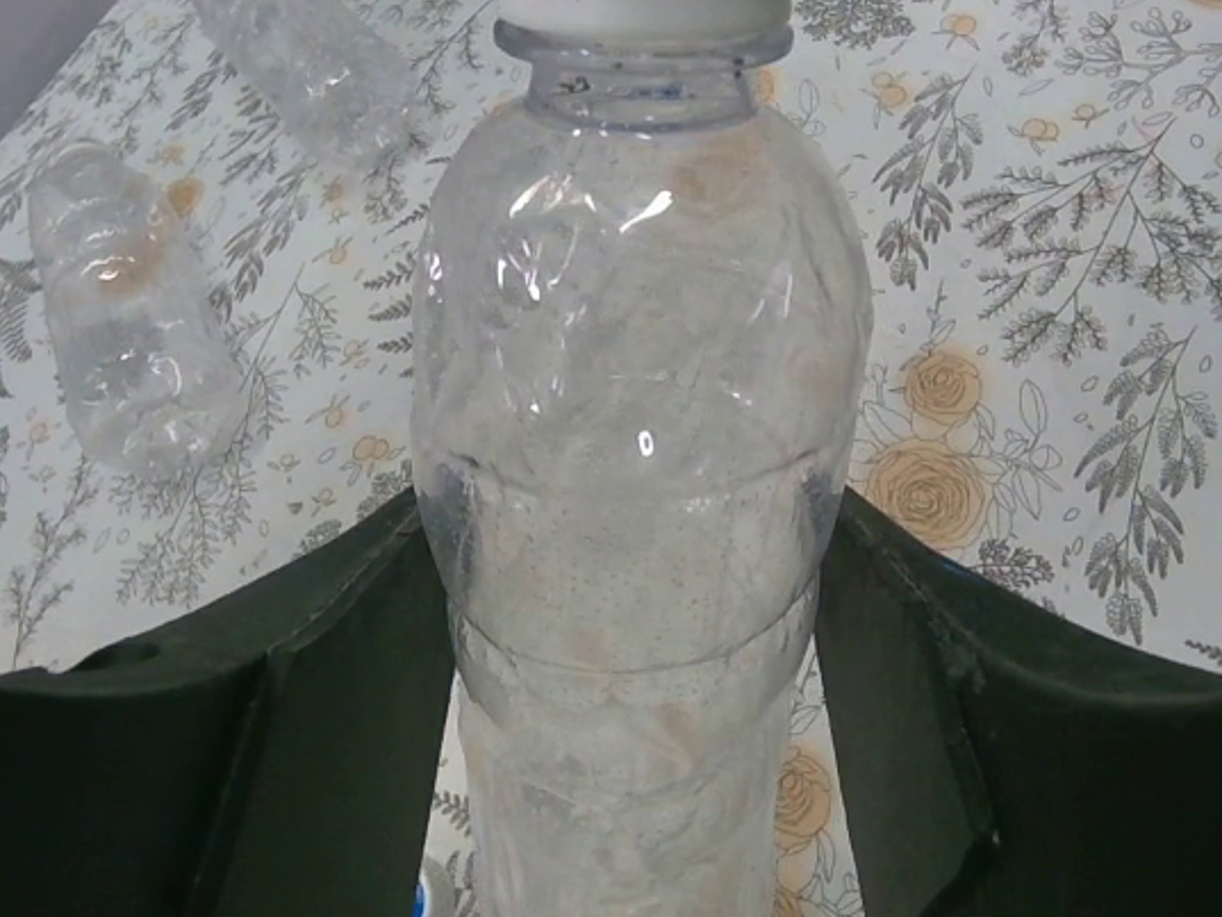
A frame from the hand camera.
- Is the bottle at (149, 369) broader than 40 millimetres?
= yes
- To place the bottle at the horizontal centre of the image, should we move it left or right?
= right
